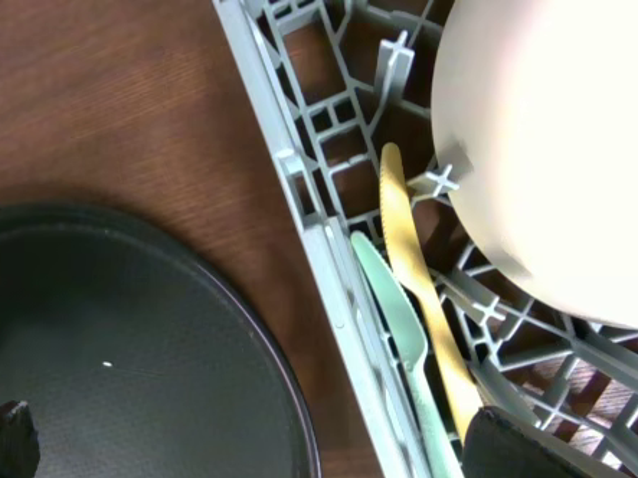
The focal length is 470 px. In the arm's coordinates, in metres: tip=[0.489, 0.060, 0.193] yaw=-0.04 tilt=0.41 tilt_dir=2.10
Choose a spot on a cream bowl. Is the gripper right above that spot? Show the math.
Cream bowl: at (586, 144)
Going straight down, the gripper lands at: (325, 289)
Gap right in the picture: about 0.095 m
Gap up in the picture: about 0.069 m
Picture right, in the arm's axes = (cos(yaw), sin(yaw)) = (cos(-0.04), sin(-0.04)) = (0.999, -0.040)
Picture up, in the arm's axes = (-sin(yaw), cos(yaw)) = (0.040, 0.999)
Move = gap right * picture right + gap up * picture up = 0.095 * (0.999, -0.040) + 0.069 * (0.040, 0.999) = (0.098, 0.065) m
New position = tip + move = (0.489, 0.060) + (0.098, 0.065) = (0.587, 0.125) m
Length of the move = sqrt(0.098^2 + 0.065^2) = 0.118 m
Lined up (within 0.02 m)? 0.118 >= 0.02, so no
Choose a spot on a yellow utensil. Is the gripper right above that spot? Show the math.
Yellow utensil: at (421, 274)
Going straight down, the gripper lands at: (325, 289)
Gap right in the picture: about 0.053 m
Gap up in the picture: about 0.013 m
Picture right, in the arm's axes = (cos(yaw), sin(yaw)) = (cos(-0.04), sin(-0.04)) = (0.999, -0.040)
Picture up, in the arm's axes = (-sin(yaw), cos(yaw)) = (0.040, 0.999)
Move = gap right * picture right + gap up * picture up = 0.053 * (0.999, -0.040) + 0.013 * (0.040, 0.999) = (0.053, 0.011) m
New position = tip + move = (0.489, 0.060) + (0.053, 0.011) = (0.542, 0.071) m
Length of the move = sqrt(0.053^2 + 0.011^2) = 0.054 m
Lined up (within 0.02 m)? 0.054 >= 0.02, so no
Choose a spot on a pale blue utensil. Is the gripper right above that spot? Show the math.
Pale blue utensil: at (403, 328)
Going straight down, the gripper lands at: (325, 289)
Gap right in the picture: about 0.045 m
Gap up in the picture: about -0.016 m
Picture right, in the arm's axes = (cos(yaw), sin(yaw)) = (cos(-0.04), sin(-0.04)) = (0.999, -0.040)
Picture up, in the arm's axes = (-sin(yaw), cos(yaw)) = (0.040, 0.999)
Move = gap right * picture right + gap up * picture up = 0.045 * (0.999, -0.040) + (-0.016) * (0.040, 0.999) = (0.044, -0.018) m
New position = tip + move = (0.489, 0.060) + (0.044, -0.018) = (0.533, 0.042) m
Length of the move = sqrt(0.044^2 + (-0.018)^2) = 0.048 m
Lined up (within 0.02 m)? 0.048 >= 0.02, so no
